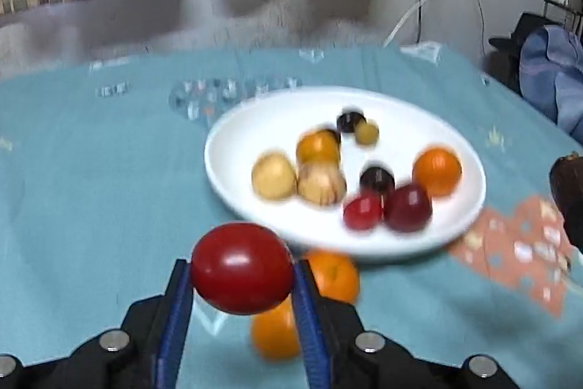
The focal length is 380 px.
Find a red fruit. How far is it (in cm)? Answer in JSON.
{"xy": [241, 267], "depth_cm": 11.0}
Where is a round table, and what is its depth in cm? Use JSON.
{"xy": [23, 212], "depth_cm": 31.1}
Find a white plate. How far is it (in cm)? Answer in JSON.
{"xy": [241, 175], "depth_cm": 34.3}
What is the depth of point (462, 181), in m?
0.309
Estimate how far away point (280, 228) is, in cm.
25.3
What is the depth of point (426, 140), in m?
0.372
